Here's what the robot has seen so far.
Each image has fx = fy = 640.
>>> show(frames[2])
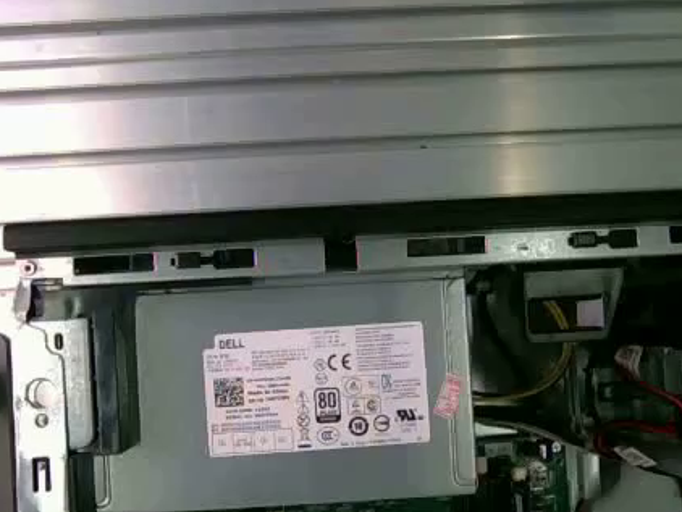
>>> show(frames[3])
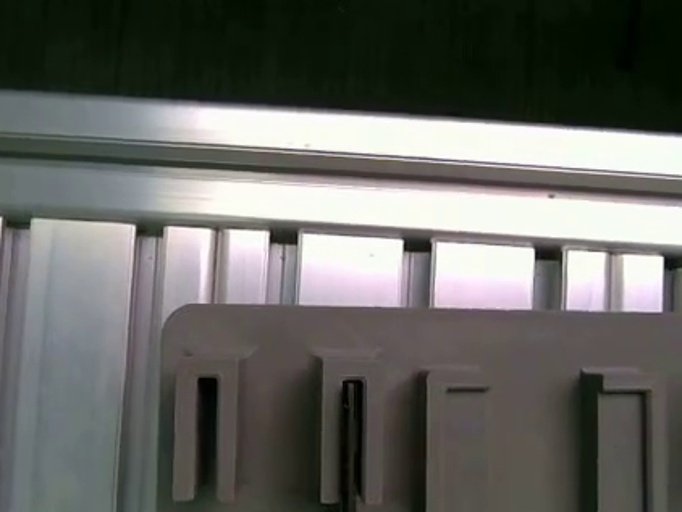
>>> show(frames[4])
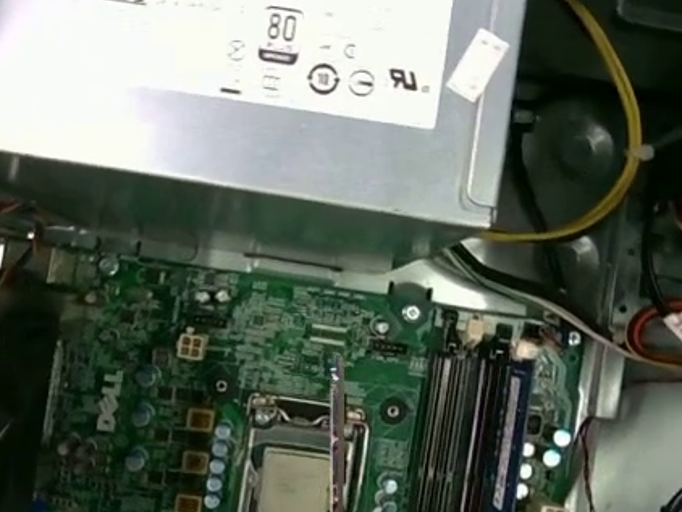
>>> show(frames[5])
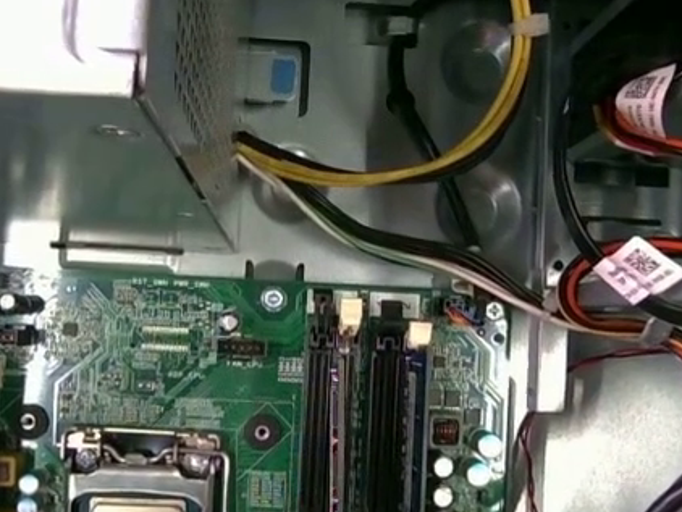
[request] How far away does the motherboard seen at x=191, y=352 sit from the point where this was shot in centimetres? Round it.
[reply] Roughly 20 cm.
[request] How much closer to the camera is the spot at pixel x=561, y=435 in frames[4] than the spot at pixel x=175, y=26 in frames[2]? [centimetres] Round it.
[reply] 12 cm.
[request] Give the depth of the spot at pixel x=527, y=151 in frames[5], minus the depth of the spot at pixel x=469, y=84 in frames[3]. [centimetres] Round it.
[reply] -81 cm.
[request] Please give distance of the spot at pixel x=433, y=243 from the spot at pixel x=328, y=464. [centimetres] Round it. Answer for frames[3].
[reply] Roughly 7 cm.
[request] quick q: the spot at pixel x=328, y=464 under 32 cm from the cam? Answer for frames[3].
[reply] Yes.
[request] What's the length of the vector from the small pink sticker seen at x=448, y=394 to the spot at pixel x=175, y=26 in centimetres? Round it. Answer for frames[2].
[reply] Roughly 29 cm.
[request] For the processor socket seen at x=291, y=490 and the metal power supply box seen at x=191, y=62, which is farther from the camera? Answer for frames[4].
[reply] The processor socket.
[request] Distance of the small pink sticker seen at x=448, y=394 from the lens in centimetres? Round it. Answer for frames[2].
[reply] Roughly 22 cm.
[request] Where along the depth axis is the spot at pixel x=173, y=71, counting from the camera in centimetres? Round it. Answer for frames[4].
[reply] Roughly 14 cm.
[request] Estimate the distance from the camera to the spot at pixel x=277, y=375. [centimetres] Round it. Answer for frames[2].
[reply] Roughly 22 cm.
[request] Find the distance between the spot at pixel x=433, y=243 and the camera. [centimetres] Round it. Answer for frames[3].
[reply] Roughly 19 cm.
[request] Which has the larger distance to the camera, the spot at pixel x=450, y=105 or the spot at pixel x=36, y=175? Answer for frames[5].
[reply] The spot at pixel x=450, y=105.
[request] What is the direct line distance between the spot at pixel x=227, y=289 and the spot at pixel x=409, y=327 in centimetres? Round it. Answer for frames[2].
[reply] Roughly 7 cm.
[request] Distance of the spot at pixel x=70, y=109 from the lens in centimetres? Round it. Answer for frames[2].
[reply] Roughly 38 cm.
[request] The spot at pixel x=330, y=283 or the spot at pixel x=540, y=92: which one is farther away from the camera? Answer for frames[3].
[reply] The spot at pixel x=540, y=92.
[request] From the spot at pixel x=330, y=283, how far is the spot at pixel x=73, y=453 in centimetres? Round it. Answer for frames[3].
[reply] Roughly 9 cm.
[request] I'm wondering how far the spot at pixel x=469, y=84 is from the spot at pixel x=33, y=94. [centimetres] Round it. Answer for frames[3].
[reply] Roughly 93 cm.
